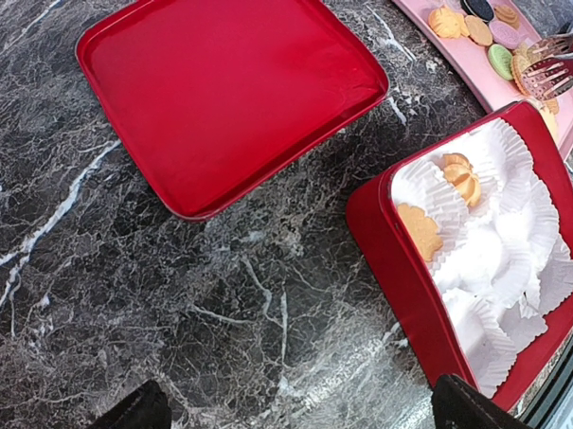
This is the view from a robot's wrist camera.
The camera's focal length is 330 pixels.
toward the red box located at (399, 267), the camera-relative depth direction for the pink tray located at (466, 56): closer
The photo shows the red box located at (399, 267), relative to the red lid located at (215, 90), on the right.
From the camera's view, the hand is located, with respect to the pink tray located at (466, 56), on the left.
